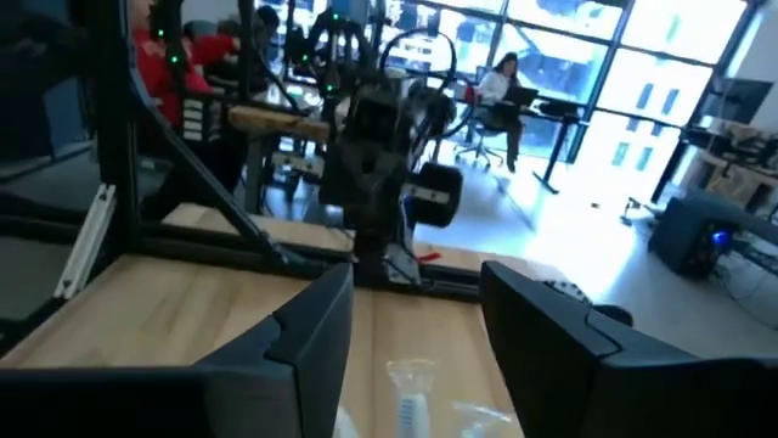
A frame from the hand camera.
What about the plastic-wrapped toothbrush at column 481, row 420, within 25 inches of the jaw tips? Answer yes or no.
Yes
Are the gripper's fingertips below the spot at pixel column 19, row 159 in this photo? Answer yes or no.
Yes
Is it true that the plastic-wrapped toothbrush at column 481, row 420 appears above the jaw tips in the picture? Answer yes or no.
No
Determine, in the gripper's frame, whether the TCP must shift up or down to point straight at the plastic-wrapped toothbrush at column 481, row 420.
Down
